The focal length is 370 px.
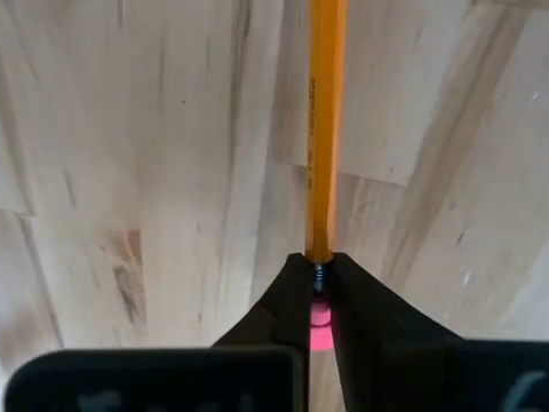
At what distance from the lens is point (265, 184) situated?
119 millimetres

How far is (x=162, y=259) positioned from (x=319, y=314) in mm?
74

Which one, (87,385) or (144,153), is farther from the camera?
(144,153)

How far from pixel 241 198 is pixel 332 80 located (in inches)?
2.06

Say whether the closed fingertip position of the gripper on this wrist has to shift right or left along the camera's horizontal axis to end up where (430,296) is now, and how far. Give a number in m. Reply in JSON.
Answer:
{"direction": "right", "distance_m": 0.040}

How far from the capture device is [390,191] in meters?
0.11

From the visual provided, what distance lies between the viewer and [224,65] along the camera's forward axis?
10.4 centimetres

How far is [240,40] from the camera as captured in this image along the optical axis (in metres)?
0.10

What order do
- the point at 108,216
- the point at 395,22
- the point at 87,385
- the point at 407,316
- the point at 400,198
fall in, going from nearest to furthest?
1. the point at 87,385
2. the point at 407,316
3. the point at 395,22
4. the point at 400,198
5. the point at 108,216

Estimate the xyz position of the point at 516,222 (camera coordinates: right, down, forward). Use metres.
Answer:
(0.072, 0.005, 0.107)

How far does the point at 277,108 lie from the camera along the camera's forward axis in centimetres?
10.7

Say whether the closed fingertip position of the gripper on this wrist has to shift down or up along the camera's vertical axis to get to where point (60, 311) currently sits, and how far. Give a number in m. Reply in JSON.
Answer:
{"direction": "down", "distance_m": 0.029}

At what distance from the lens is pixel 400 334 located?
60 mm

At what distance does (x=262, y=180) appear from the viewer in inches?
4.65

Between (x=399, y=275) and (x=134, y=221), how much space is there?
9.6 cm

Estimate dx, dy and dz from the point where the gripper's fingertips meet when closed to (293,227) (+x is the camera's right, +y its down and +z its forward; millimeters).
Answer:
(-7, -12, 15)

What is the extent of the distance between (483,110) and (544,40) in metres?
0.02

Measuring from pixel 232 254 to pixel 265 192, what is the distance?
29mm

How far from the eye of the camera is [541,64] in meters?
0.09

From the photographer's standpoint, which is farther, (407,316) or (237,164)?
(237,164)

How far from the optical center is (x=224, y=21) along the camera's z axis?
99 millimetres

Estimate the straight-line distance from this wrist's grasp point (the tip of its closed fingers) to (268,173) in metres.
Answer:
0.03

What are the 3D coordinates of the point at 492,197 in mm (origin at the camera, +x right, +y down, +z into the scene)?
(63, -2, 105)

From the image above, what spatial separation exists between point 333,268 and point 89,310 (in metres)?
0.12

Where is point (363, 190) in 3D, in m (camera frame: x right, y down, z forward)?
(0.027, -0.005, 0.113)

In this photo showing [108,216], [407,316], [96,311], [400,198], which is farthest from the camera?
[96,311]

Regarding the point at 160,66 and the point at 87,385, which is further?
the point at 160,66
